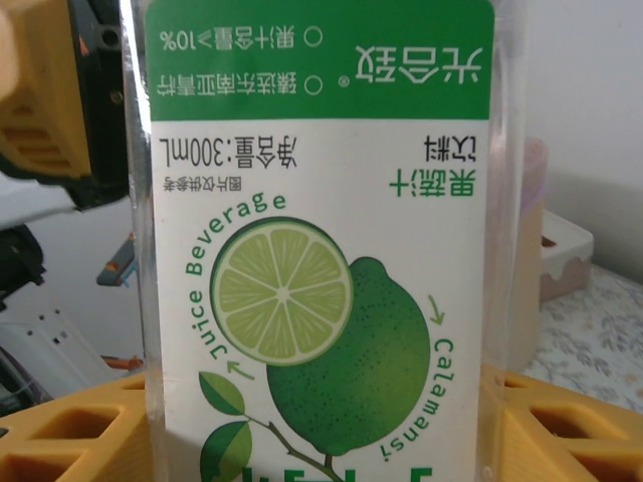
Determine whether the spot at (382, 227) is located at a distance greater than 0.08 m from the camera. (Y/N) N
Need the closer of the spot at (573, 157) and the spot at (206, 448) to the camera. Closer: the spot at (206, 448)
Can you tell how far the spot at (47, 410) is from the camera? Approximately 0.068 m.
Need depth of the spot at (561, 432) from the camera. The spot at (561, 432) sits about 0.067 m away.
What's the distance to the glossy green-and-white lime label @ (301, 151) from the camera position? The camera is 0.059 m from the glossy green-and-white lime label @ (301, 151).
